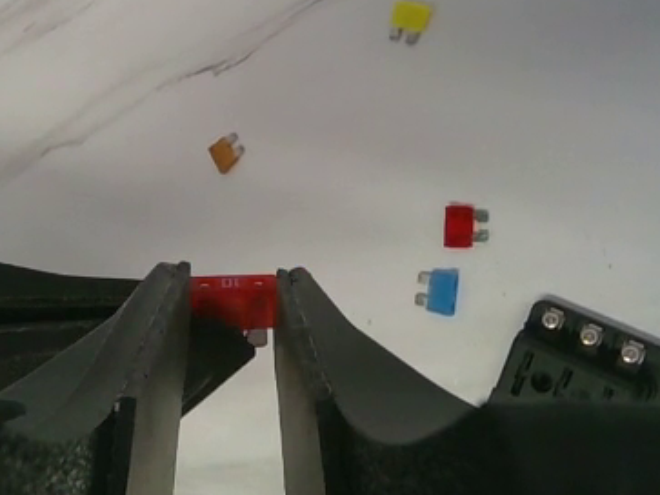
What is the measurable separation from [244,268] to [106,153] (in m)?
0.148

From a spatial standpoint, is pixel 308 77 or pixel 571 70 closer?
pixel 571 70

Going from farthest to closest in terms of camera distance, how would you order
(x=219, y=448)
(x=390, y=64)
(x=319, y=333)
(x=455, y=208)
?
(x=219, y=448) → (x=390, y=64) → (x=455, y=208) → (x=319, y=333)

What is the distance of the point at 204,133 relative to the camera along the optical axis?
0.419m

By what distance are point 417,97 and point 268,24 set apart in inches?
4.22

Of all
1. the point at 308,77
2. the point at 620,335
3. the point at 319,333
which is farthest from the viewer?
the point at 308,77

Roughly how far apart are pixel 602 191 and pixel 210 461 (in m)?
0.251

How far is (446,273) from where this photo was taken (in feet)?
1.085

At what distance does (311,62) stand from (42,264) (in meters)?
0.265

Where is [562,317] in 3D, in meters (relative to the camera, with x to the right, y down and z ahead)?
(0.091, 0.027, 0.298)

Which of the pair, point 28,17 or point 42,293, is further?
point 28,17

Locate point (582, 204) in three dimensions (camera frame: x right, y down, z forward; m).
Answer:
(0.101, -0.018, 0.301)

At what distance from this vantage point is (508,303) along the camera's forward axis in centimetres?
31.6

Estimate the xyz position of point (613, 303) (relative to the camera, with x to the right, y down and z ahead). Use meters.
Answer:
(0.109, 0.021, 0.294)

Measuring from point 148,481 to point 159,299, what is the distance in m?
0.041

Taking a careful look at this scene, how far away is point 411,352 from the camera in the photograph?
340 mm

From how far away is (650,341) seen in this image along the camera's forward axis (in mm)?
286

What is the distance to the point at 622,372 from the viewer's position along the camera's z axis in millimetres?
283

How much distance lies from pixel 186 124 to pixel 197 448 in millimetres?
191

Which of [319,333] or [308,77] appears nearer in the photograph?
[319,333]

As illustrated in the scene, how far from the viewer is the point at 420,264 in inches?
13.35

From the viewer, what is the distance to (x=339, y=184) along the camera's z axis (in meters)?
0.365

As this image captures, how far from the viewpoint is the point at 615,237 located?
0.966 feet
